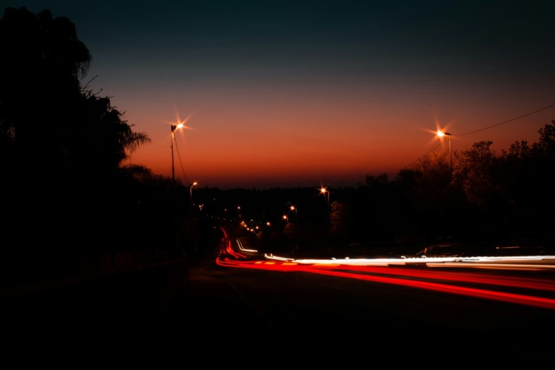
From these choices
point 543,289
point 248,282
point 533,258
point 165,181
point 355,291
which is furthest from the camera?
point 165,181

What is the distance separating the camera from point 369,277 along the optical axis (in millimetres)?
35406

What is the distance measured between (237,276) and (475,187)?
19001mm

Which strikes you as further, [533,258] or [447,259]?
[447,259]

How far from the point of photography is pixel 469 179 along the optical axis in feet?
143

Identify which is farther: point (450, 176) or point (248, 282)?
point (450, 176)

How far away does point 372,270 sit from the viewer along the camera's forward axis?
42969mm

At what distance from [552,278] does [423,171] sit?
106 feet

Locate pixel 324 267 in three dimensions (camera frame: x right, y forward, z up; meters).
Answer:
(4.12, 52.75, -7.19)

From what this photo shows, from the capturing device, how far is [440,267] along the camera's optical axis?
133 feet

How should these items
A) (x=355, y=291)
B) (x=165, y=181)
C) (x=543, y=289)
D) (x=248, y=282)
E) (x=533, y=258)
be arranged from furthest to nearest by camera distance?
1. (x=165, y=181)
2. (x=248, y=282)
3. (x=533, y=258)
4. (x=355, y=291)
5. (x=543, y=289)

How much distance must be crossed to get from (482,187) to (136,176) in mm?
23740

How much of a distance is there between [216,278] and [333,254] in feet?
123

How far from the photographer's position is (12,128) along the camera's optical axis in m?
23.0

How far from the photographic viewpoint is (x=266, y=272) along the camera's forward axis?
167 feet

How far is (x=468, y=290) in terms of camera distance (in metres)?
23.2

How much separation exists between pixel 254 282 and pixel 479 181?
1774 cm

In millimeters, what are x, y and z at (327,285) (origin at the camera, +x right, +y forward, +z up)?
(2581, 31312, -5180)

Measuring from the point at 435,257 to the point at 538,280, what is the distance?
15605 millimetres

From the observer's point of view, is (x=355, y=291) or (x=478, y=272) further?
(x=478, y=272)

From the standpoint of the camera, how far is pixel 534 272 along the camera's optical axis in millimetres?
30688

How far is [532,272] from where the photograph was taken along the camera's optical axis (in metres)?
31.2

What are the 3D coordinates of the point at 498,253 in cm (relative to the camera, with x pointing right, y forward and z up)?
(1396, 3828, -435)
